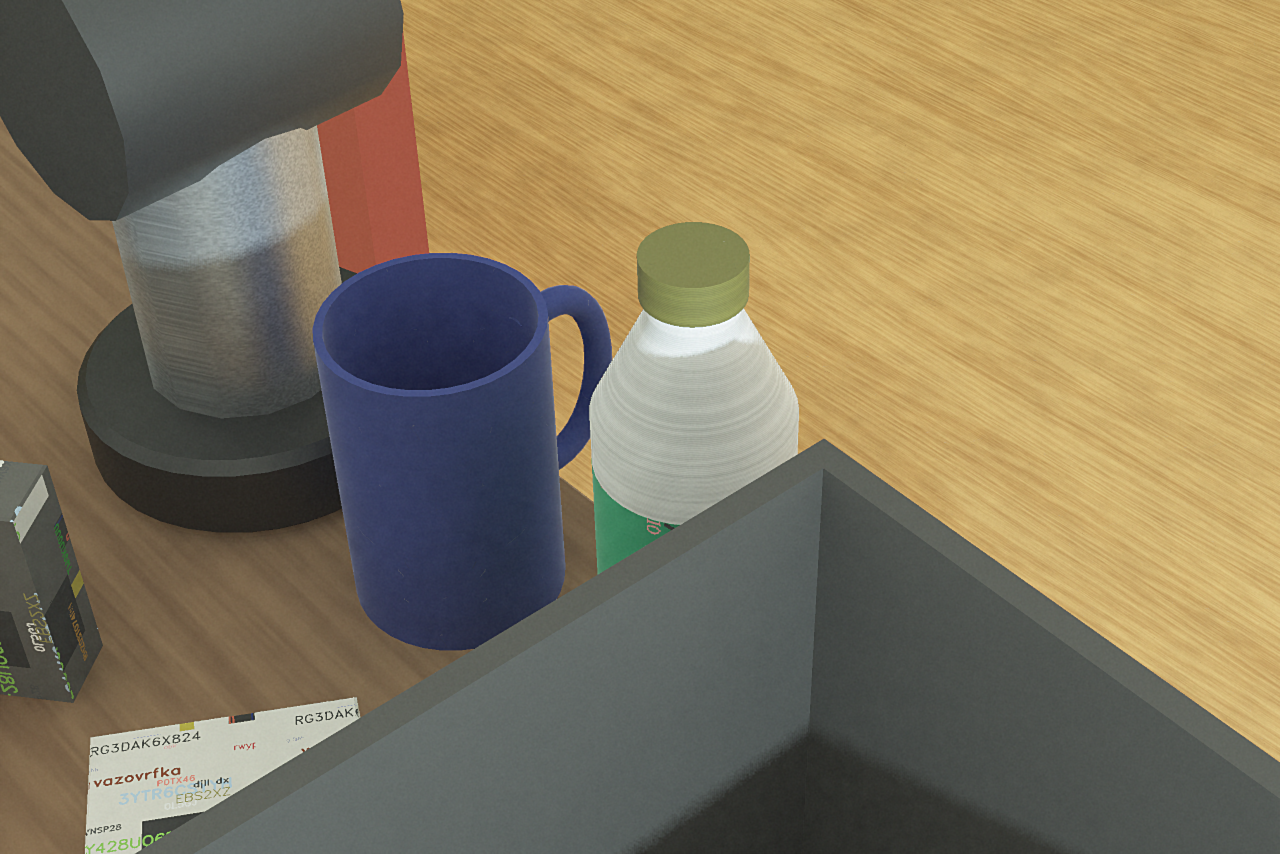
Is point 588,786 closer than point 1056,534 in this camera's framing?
Yes

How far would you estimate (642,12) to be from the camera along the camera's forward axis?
96.11 inches

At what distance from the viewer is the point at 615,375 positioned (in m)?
0.520

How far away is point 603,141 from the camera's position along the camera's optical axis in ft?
7.246

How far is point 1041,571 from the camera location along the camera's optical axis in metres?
1.660

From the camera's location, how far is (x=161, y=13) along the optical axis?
21.82 inches

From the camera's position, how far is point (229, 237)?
62.1 cm

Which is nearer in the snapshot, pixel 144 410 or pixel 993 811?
pixel 993 811

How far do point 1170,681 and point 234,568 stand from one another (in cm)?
108.3

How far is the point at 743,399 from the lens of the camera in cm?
50.9

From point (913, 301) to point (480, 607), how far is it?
4.584 feet

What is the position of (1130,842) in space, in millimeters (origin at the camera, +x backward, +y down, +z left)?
(-412, 91, -107)

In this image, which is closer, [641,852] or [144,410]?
[641,852]

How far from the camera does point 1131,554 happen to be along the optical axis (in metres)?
1.674

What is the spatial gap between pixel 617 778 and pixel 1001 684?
0.312ft

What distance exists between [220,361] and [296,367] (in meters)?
0.027

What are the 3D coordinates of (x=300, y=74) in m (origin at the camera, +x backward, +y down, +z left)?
(-0.591, -0.111, 0.107)
